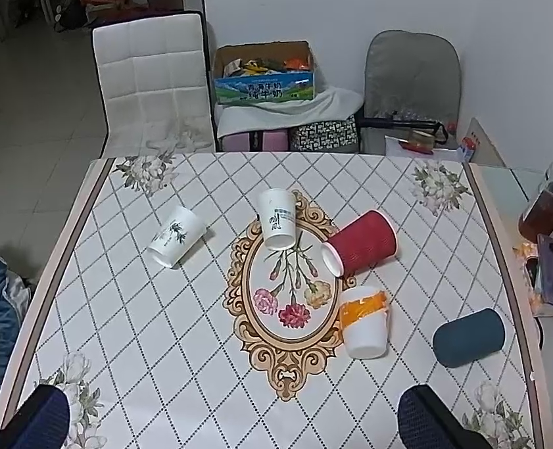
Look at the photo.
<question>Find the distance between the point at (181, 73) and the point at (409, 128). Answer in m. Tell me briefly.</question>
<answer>The direct distance between the point at (181, 73) and the point at (409, 128) works out to 0.845m.</answer>
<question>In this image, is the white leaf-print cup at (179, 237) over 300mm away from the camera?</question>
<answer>yes</answer>
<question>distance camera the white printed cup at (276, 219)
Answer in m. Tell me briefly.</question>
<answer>The depth of the white printed cup at (276, 219) is 0.660m.</answer>
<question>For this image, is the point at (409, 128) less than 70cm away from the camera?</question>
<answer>no</answer>
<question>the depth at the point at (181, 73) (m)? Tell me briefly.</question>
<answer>In this image, the depth of the point at (181, 73) is roughly 1.334m.</answer>
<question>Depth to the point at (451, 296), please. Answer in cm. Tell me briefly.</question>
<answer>Along the camera's viewing axis, the point at (451, 296) is 63.2cm out.</answer>
